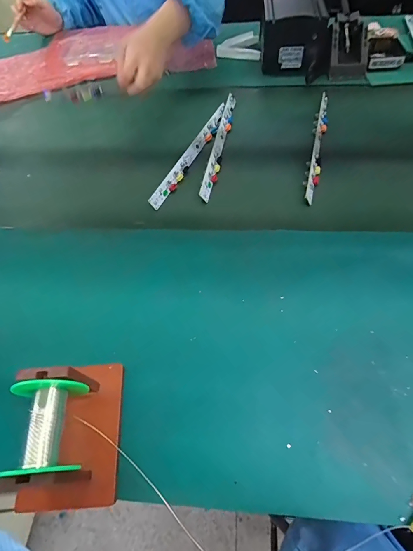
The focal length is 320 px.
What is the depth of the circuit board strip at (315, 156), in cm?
57.0
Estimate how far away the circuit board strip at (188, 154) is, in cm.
58.2
